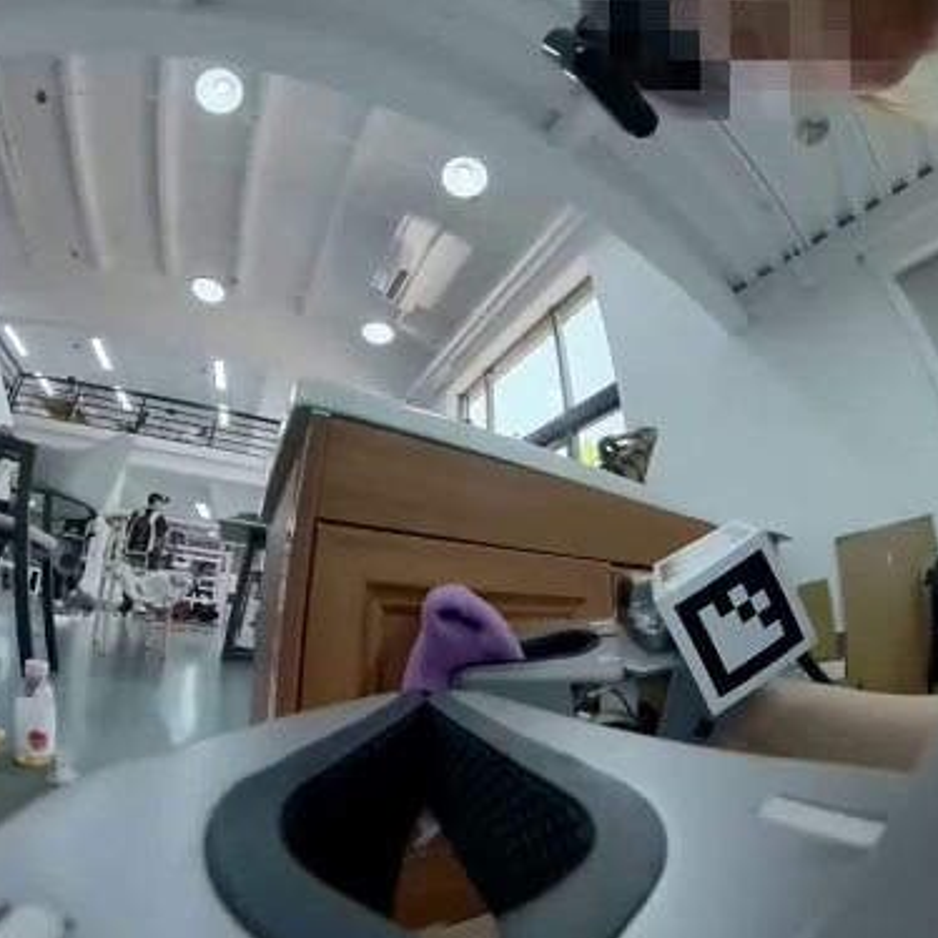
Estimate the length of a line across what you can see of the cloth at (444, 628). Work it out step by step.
True size ≈ 5.2 cm
Endpoints: (429, 592), (462, 671)
Apparent size = √((462 - 429)² + (671 - 592)²) = 86 px
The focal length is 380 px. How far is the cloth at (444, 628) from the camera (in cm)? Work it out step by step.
Depth = focal length × true size / apparent size = 380 × 5.2 / 86 = 23.0 cm
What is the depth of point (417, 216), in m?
3.927
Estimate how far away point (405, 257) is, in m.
4.534
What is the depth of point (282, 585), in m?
0.226
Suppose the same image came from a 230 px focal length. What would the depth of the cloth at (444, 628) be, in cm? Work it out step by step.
Depth = focal length × true size / apparent size = 230 × 5.2 / 86 = 13.9 cm
